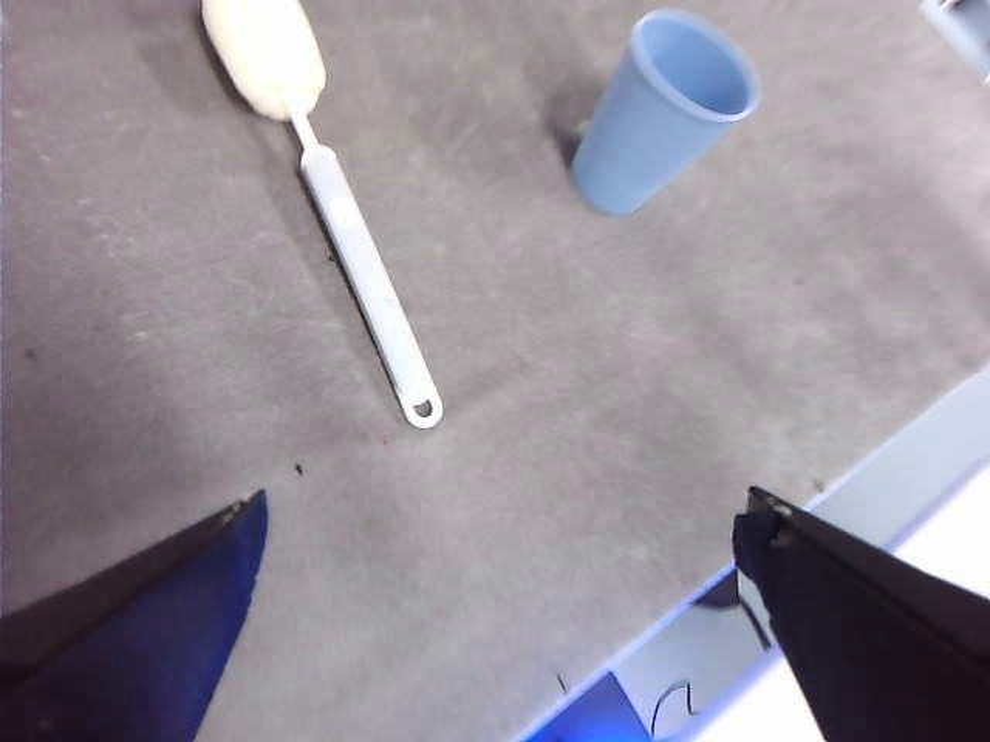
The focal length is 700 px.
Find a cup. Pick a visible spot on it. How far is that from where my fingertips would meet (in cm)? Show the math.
Where the fingertips would meet: pixel (512, 540), depth ≈ 12.3 cm
Cup: pixel (658, 116), depth ≈ 40.2 cm
Forward = object depth − fingertip depth = 40.2 − 12.3 = 27.9 cm
Right of the fingertips ≈ 8.5 cm
Down from the fingertips ≈ -17.6 cm
Distance = √(forward² + right² + down²) = √(27.9² + 8.5² + (-17.6)²) = 34.1 cm
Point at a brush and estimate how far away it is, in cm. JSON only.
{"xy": [353, 255], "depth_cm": 37.4}
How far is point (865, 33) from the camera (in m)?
0.745
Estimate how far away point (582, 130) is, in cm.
51.0
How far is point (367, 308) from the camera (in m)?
0.368
